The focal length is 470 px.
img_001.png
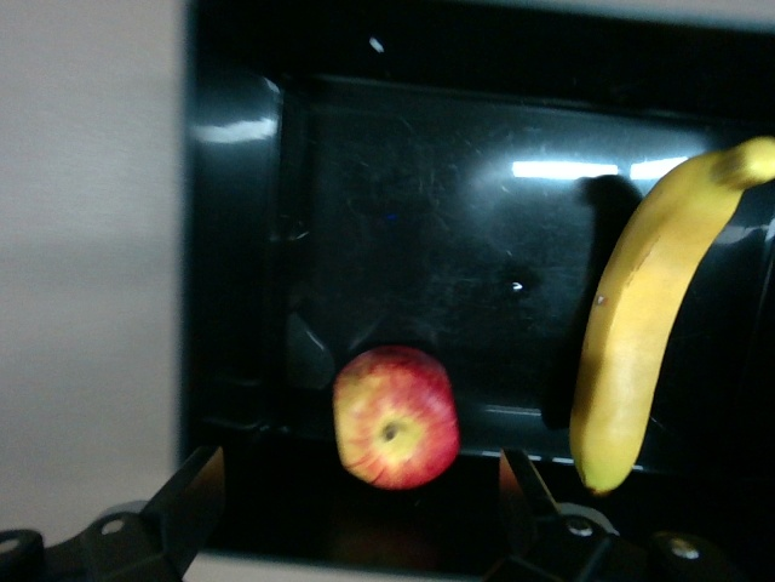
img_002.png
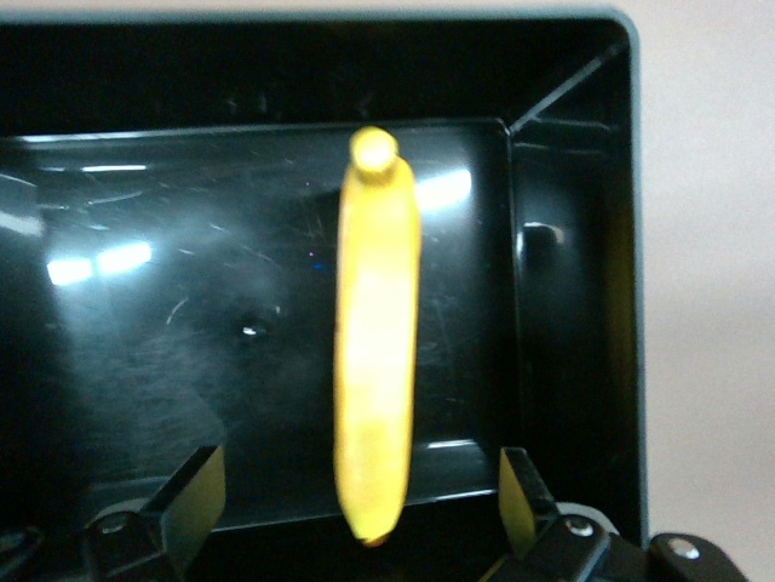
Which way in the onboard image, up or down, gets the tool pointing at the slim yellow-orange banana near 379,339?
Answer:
up
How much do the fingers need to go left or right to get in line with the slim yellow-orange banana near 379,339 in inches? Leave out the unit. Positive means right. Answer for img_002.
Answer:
+0.2
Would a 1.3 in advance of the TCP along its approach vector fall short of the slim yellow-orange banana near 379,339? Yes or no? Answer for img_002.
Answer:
Yes.
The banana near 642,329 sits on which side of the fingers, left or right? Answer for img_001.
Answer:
right
